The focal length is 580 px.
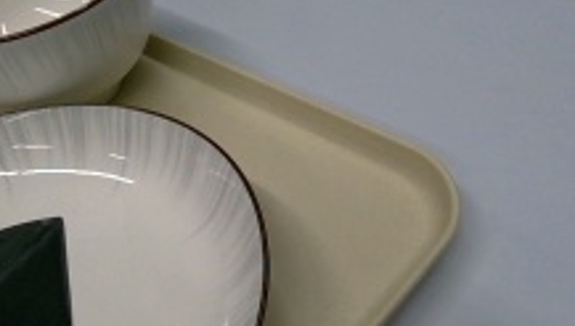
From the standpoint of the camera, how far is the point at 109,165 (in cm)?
24.7

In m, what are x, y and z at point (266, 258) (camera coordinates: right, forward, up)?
(-0.007, 0.183, -0.031)

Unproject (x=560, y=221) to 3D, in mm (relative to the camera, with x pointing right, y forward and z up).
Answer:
(101, 213, -22)

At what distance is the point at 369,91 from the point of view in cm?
27.8

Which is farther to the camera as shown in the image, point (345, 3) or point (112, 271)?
point (345, 3)

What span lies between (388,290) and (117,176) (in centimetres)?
12.4

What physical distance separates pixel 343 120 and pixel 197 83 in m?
0.087

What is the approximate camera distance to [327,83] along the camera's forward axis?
0.937ft

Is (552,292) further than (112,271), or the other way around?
(112,271)

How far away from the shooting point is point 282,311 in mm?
193

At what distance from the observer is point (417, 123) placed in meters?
0.258

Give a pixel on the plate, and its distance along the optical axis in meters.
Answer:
(141, 284), 0.207 meters

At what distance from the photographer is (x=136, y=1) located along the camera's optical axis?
251 mm

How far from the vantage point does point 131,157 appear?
0.243 metres

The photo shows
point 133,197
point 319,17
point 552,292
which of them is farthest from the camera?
point 319,17

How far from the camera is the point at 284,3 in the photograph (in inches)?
13.61

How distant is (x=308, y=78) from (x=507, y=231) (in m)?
0.126

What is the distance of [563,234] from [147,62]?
8.61 inches
